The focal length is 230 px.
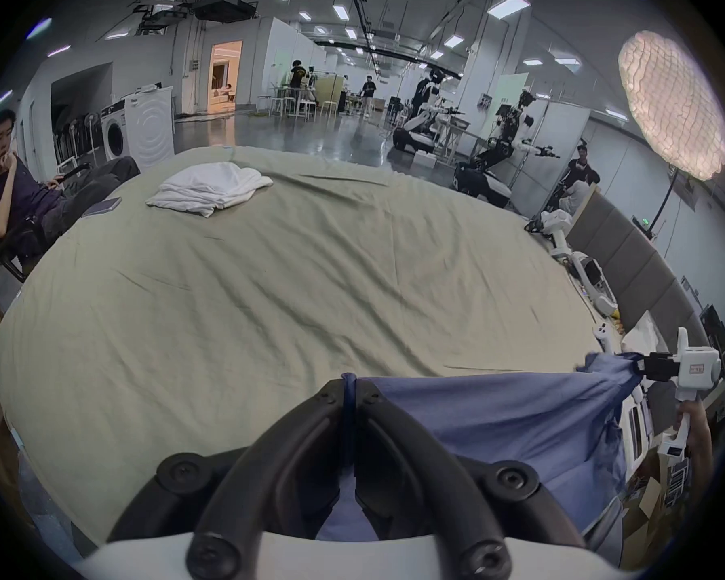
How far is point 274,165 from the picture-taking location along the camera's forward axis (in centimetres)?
61.3

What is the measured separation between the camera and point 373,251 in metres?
0.407

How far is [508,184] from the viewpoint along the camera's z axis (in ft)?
9.393

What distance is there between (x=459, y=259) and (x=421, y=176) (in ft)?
7.915

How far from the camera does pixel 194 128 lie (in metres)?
2.853

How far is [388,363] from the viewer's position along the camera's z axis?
0.268 metres

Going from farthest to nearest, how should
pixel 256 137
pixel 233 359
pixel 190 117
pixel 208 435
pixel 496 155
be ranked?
pixel 190 117, pixel 256 137, pixel 496 155, pixel 233 359, pixel 208 435

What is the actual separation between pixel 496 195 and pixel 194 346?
2.787 meters

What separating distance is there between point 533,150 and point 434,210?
230.0 centimetres

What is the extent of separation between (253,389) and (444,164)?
3.925m

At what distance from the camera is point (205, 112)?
3.804 meters

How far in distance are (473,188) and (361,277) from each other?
2.438 m

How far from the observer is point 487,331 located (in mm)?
344

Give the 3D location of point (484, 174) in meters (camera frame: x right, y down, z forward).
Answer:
(1.373, -1.283, 2.118)

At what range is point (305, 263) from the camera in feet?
1.141

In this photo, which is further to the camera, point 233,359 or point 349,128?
point 349,128

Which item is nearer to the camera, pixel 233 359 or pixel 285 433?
pixel 285 433

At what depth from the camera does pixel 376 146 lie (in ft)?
10.214

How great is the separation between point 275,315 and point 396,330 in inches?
6.27

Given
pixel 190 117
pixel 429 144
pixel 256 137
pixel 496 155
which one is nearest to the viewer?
pixel 496 155

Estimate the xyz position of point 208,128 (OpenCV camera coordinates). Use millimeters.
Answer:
(-2776, -2942, 2833)

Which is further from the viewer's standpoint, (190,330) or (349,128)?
(349,128)

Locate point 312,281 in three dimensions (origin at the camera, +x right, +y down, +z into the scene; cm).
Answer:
(-7.3, -1.2, 32.6)
